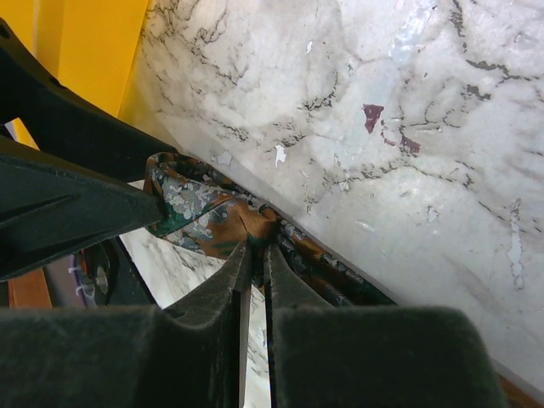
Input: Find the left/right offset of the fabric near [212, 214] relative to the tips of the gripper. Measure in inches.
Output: left: 0.8in
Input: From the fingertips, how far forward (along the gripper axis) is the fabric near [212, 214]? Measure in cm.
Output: 1.1cm
